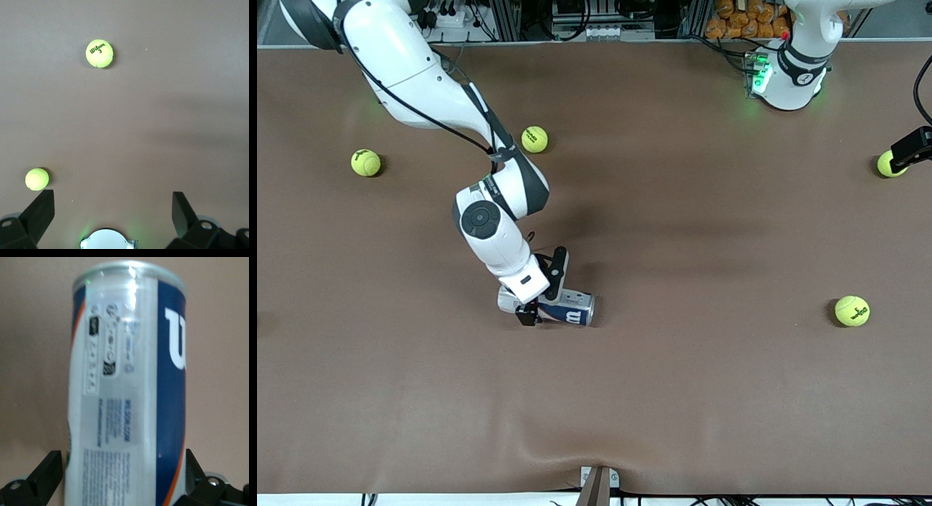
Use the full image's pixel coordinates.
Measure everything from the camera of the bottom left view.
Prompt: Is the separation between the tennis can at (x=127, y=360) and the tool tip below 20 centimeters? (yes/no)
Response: Yes.

